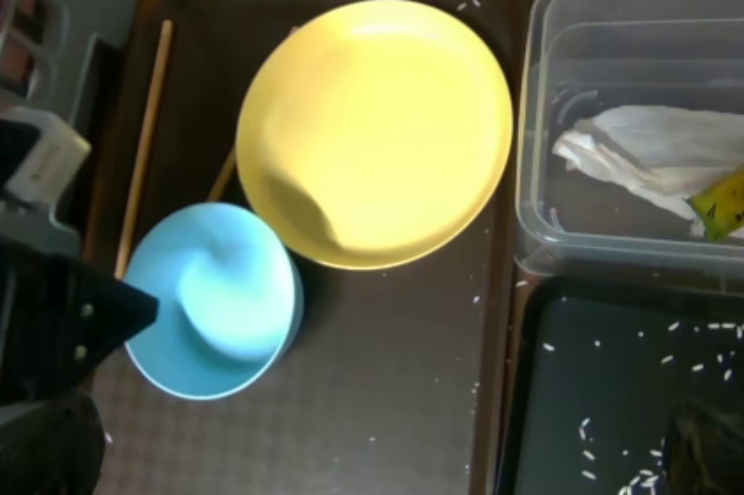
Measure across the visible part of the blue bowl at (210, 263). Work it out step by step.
Actual size ≈ 12.1 cm
Edges: (212, 203), (216, 396)
Size in pixels = sqrt((216 - 212)^2 + (396 - 203)^2) = 193 px
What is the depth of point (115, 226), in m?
0.427
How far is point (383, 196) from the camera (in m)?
0.383
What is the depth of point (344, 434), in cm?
36.0
